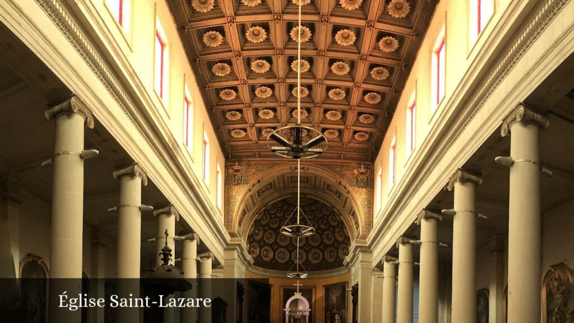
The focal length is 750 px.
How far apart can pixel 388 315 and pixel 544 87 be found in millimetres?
15772

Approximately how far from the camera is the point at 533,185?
1103cm

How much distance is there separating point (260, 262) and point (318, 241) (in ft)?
11.0

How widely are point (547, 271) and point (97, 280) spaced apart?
13029mm

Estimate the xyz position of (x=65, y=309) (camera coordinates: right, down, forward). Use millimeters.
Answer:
(-3109, 2084, 10492)

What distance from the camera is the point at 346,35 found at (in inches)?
813

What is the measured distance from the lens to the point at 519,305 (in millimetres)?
10750

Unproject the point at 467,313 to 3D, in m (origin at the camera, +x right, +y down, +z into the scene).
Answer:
(3.50, 2.94, 14.45)

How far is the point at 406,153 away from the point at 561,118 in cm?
880

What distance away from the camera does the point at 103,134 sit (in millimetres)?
13102

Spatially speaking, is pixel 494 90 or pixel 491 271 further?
pixel 491 271

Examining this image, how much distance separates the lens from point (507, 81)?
1195 cm

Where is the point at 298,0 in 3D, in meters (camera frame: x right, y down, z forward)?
(0.29, -4.03, 18.67)

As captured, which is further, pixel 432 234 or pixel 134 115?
pixel 432 234

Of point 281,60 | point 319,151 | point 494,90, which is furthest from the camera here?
point 281,60

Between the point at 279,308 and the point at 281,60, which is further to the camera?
the point at 279,308

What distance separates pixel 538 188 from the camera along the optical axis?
440 inches

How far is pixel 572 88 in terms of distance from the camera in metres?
10.6

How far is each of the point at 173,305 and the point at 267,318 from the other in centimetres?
2201

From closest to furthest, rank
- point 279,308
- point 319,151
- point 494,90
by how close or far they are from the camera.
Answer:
point 494,90, point 319,151, point 279,308

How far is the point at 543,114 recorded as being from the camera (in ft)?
37.0

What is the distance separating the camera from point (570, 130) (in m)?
13.7

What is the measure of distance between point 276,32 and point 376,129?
25.1 feet
